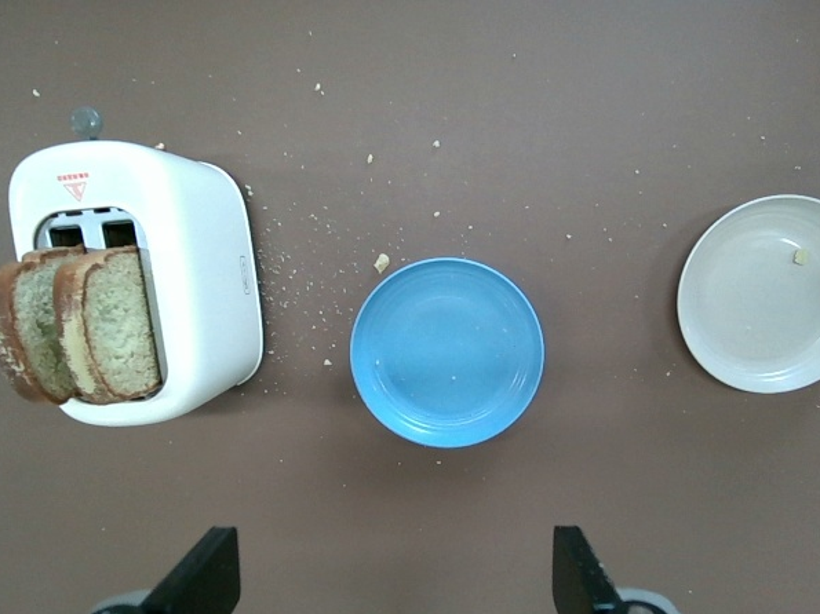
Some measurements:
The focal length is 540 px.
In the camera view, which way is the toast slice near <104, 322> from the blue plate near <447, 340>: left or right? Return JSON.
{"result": "left"}

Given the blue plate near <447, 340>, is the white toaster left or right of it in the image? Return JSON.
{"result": "left"}

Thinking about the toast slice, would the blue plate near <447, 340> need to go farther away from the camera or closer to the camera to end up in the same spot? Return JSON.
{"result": "closer"}

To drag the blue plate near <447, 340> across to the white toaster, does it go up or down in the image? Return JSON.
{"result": "up"}

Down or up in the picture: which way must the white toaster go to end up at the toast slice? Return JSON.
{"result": "down"}

